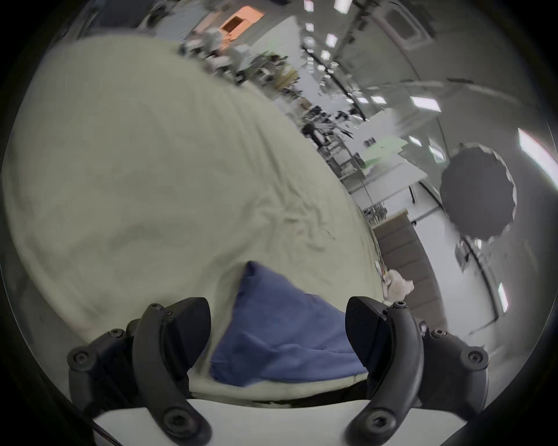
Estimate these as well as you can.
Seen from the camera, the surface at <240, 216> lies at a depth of 8 inches.
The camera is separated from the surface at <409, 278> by 34 inches.
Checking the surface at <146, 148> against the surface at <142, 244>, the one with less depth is the surface at <142, 244>.
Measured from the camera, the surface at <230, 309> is 6 inches away.
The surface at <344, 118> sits 129 inches from the camera.
